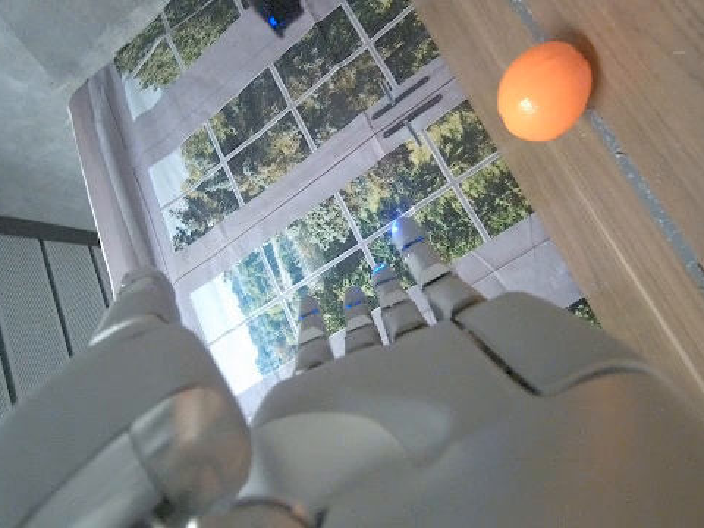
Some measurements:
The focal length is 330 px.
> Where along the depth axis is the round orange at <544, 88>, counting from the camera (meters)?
0.281 m
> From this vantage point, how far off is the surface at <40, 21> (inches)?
32.6 in
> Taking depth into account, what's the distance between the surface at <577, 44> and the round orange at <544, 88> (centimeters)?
5.2 cm
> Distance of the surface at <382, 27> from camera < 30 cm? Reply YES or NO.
NO
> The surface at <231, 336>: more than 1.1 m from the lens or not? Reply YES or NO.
NO
